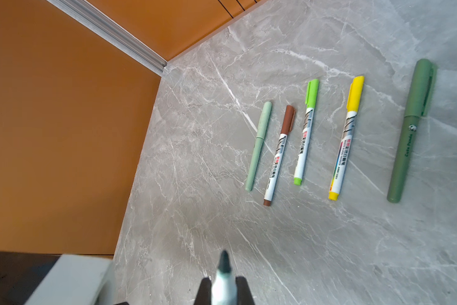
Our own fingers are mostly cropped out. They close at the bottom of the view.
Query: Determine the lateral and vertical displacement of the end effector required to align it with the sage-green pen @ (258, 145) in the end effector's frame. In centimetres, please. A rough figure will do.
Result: The alignment correction needed for the sage-green pen @ (258, 145) in the tool frame is 5cm right and 3cm down.
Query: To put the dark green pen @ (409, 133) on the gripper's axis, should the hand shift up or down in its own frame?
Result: For pointing at the dark green pen @ (409, 133), the required vertical shift in the gripper's frame is up.
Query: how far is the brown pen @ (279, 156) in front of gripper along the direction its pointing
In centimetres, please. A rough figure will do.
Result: In the pointing direction, the distance still to close between the jaws and the brown pen @ (279, 156) is 22cm.
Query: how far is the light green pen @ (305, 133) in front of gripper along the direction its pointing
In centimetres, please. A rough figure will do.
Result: In the pointing direction, the distance still to close between the jaws and the light green pen @ (305, 133) is 21cm.
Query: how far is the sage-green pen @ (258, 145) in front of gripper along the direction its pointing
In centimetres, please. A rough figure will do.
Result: In the pointing direction, the distance still to close between the jaws and the sage-green pen @ (258, 145) is 25cm.
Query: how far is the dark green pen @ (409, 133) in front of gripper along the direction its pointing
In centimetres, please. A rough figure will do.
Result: In the pointing direction, the distance still to close between the jaws and the dark green pen @ (409, 133) is 14cm.
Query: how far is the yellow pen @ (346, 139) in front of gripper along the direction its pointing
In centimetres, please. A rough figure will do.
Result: In the pointing direction, the distance still to close between the jaws and the yellow pen @ (346, 139) is 17cm.
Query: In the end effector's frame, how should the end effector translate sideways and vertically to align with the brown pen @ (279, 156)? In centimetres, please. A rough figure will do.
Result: The sideways and vertical offset from the gripper's axis to the brown pen @ (279, 156) is 8cm right and 3cm down.
